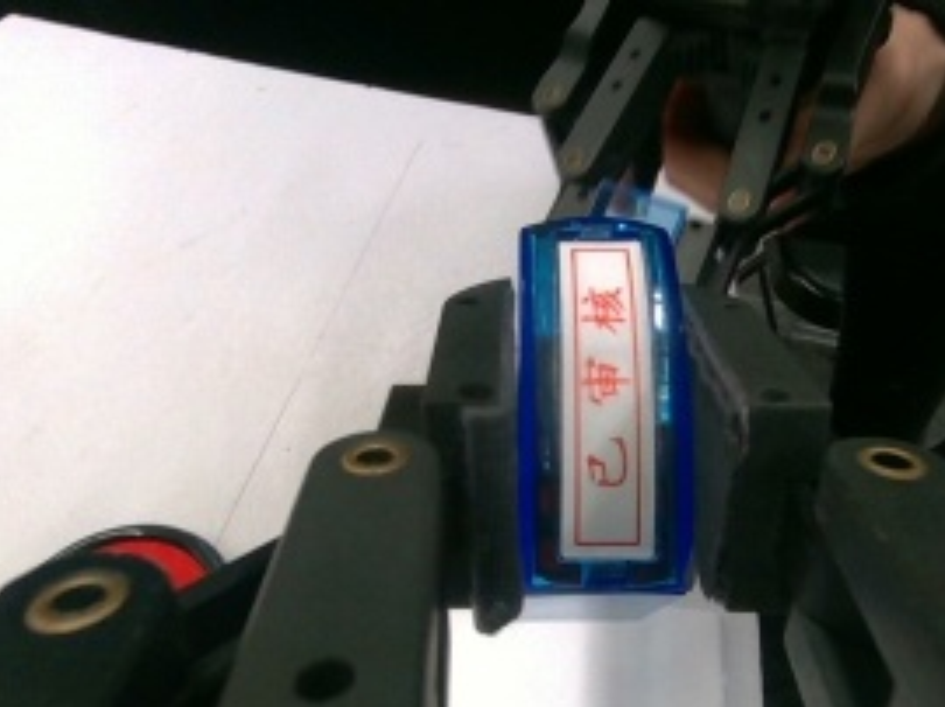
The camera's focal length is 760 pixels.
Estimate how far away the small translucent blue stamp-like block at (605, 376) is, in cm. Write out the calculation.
True span ≈ 5.2 cm
Opposite edges: (605, 218), (605, 589)
Span in pixels = 589 − 218 = 371 px
Depth = focal length × true span ÷ span in pixels = 760 × 5.2 ÷ 371 = 10.7 cm
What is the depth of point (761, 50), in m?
0.188
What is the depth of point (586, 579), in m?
0.101
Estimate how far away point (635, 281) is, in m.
0.105
